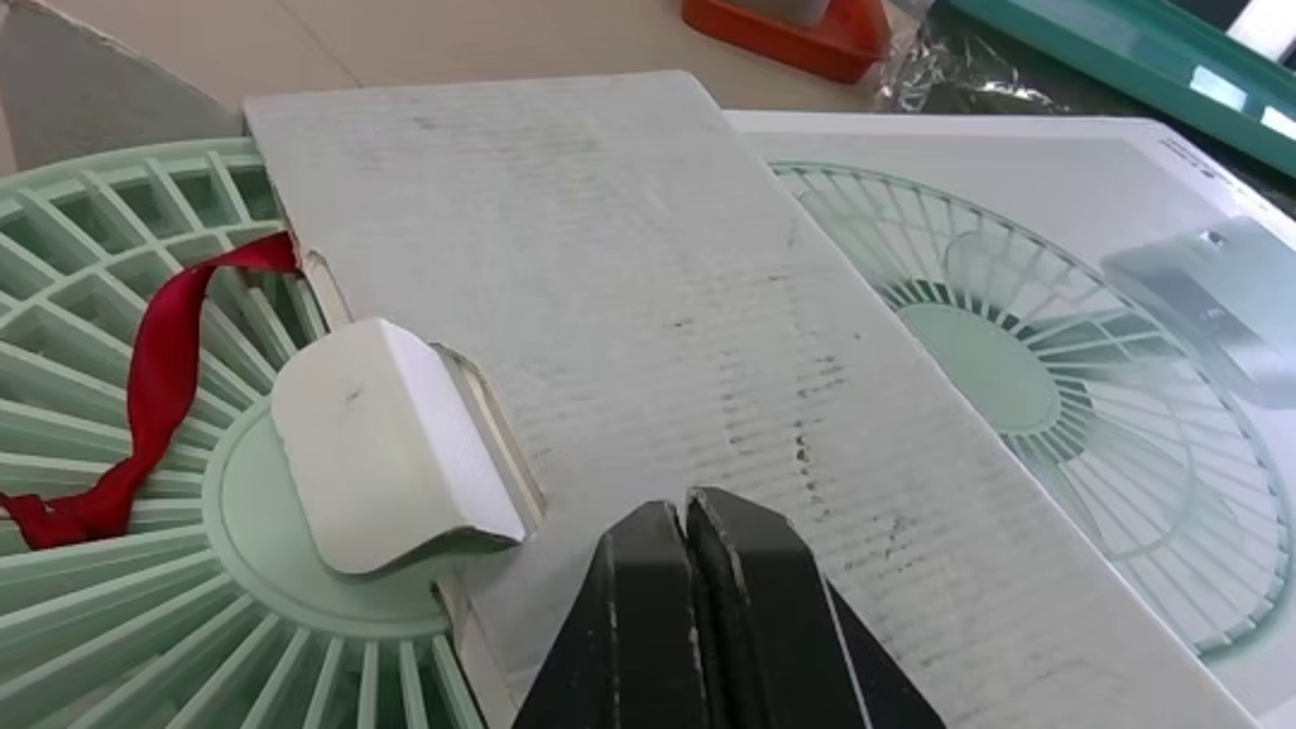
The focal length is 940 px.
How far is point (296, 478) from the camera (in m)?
0.100
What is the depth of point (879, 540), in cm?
11.7
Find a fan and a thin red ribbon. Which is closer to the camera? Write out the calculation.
Fan: pixel (1146, 452), depth ~ 15.5 cm
Thin red ribbon: pixel (164, 365), depth ~ 11.0 cm
Depths: 11.0 < 15.5
Answer: thin red ribbon
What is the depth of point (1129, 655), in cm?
11.4
